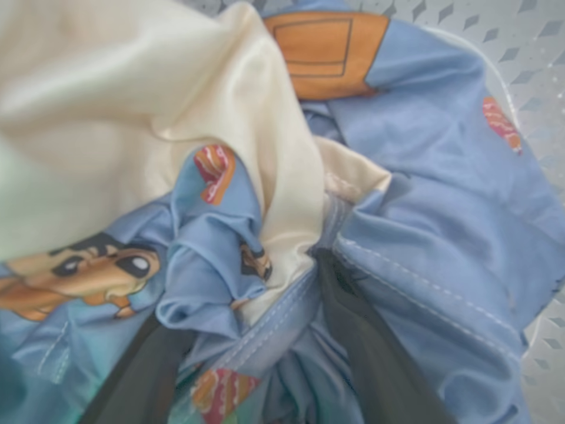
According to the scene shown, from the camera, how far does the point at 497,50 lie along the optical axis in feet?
0.32

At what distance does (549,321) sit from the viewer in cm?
11.8

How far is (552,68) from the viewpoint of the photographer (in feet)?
0.29

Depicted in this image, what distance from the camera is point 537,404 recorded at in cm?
11.1

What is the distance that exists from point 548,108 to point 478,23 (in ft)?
0.11

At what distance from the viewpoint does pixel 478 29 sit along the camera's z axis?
0.314ft

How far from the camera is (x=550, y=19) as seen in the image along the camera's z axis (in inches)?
3.27

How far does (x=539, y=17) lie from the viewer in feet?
0.28

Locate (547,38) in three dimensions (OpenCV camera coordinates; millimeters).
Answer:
(76, -50, 86)

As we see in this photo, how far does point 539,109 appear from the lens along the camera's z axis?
98 mm

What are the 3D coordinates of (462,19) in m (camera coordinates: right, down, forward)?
(0.057, -0.061, 0.096)

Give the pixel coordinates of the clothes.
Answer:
(439, 195)
